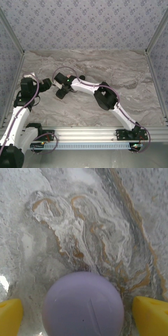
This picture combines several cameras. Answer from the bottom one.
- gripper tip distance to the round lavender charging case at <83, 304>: 2.2 centimetres
